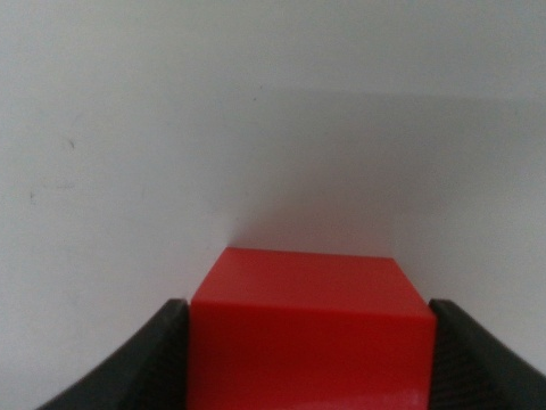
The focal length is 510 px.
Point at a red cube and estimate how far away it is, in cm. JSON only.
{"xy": [313, 324], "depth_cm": 10.3}
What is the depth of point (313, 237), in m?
0.15
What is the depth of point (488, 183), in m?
0.14
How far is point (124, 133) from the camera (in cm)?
14.6
